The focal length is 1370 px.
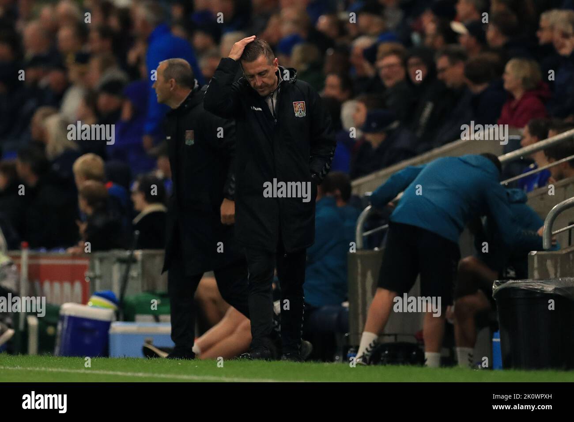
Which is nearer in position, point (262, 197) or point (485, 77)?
point (262, 197)

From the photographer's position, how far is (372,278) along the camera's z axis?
12.4 metres

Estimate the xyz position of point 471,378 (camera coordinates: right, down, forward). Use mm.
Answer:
(1103, 998, 8188)

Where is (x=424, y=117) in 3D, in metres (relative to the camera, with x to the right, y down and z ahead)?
(1.53, -1.04, 15.27)

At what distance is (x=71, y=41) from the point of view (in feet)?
77.9

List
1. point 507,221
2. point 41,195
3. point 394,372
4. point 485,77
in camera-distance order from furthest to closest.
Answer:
point 41,195
point 485,77
point 507,221
point 394,372

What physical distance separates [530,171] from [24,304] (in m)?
6.00

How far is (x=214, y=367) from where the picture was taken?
9055 millimetres

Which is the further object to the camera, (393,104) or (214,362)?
(393,104)

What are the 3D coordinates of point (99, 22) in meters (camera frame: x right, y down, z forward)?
(-3.27, -3.29, 23.89)

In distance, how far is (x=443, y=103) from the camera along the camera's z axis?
15094 millimetres

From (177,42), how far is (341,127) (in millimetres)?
2242

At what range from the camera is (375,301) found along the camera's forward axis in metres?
10.8

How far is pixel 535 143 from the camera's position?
482 inches

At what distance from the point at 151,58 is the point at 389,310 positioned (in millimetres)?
7169

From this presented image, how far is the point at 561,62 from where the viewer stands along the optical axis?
560 inches

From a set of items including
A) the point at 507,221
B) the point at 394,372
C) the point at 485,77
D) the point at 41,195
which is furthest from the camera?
the point at 41,195

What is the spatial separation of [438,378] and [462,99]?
7.03 meters

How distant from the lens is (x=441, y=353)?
1193 cm

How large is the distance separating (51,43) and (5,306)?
1137cm

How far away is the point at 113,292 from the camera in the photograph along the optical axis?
46.9 ft

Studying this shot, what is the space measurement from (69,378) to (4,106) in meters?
15.6
